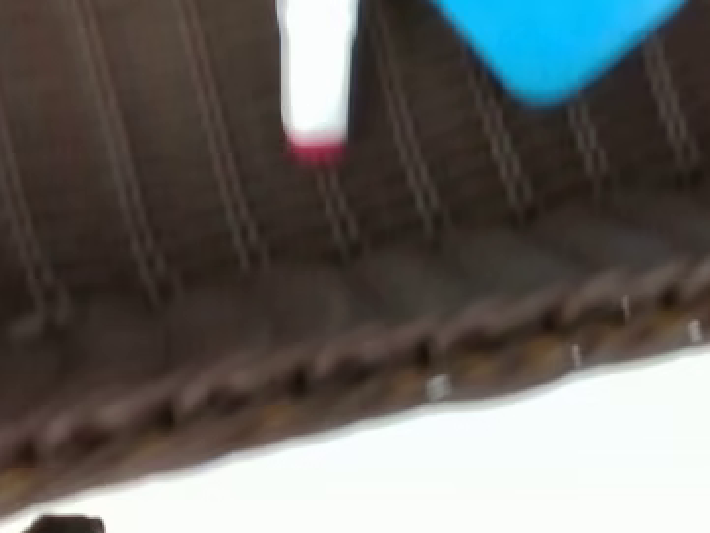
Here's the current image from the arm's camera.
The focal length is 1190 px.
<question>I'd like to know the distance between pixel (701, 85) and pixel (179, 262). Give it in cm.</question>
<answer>12.9 cm.</answer>
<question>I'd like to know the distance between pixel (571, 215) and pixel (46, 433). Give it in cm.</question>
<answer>13.0 cm.</answer>
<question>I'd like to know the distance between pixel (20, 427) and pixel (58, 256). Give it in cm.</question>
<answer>9.7 cm.</answer>
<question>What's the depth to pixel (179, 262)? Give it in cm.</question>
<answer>27.9 cm.</answer>
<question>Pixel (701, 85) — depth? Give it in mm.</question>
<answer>278 mm.</answer>
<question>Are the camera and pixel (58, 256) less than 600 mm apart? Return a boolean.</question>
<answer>True</answer>
